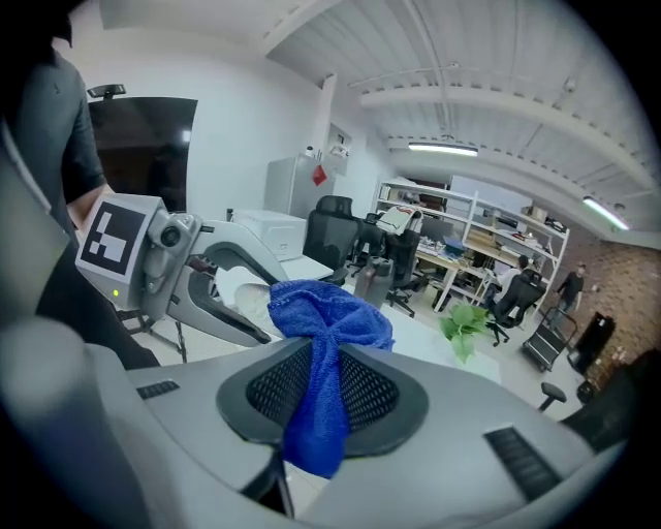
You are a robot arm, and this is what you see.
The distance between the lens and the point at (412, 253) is 1.46 meters.
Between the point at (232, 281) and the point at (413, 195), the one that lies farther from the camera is the point at (413, 195).
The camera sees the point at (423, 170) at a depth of 3.19 meters.
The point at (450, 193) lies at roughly 2.27 meters from the camera.
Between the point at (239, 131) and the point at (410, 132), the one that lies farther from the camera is the point at (410, 132).
